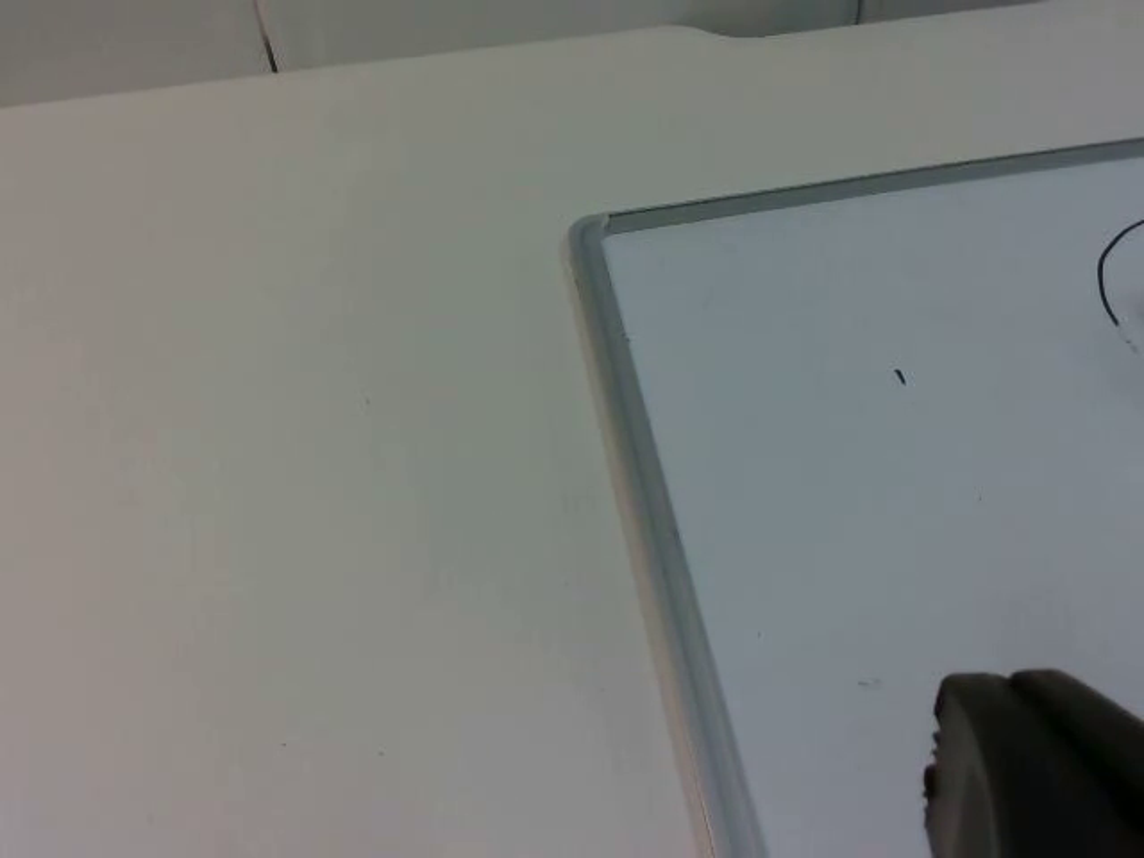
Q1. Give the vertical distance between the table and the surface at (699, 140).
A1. Its height is 0 mm.

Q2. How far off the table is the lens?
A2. The camera is at 378 mm.

